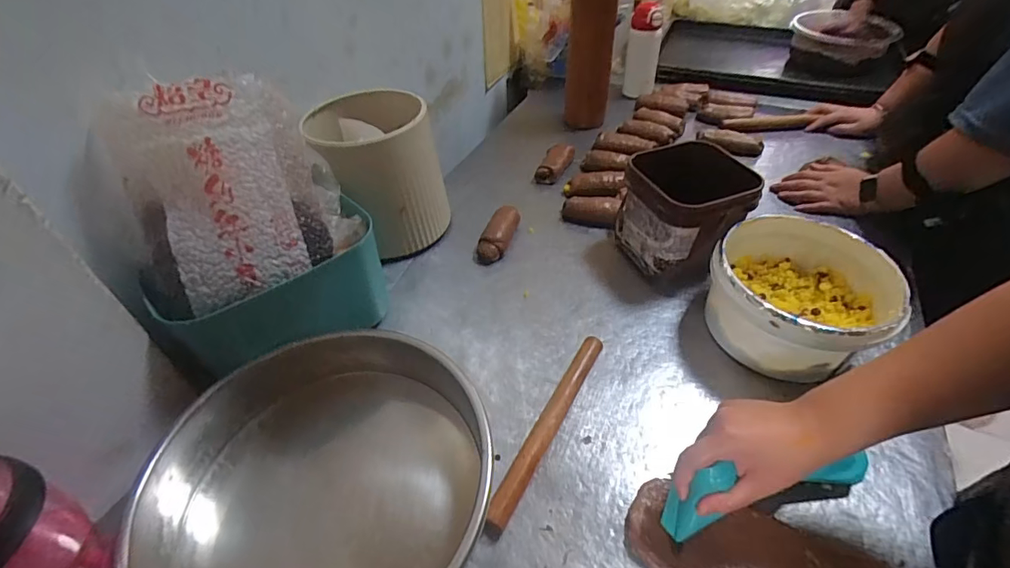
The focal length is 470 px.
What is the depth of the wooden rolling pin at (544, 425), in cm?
53.2
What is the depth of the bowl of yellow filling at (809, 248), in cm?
59.1
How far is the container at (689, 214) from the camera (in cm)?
69.5
